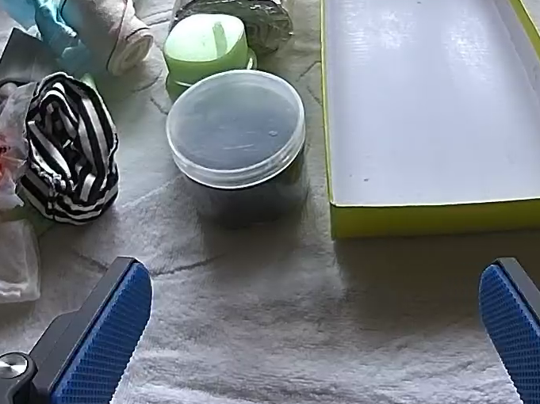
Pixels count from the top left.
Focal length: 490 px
How broad is the white lid?
a. 0.012 meters
b. 0.021 meters
c. 0.038 meters
d. 0.067 meters
Answer: d.
Between the shallow yellow-green box located at (x=453, y=124) and the white lid, which is at greater depth?
a. the white lid
b. the shallow yellow-green box
Answer: b.
I want to know how far the striped fabric located at (x=69, y=181) is from the camera.
a. 0.248 meters
b. 0.115 meters
Answer: a.
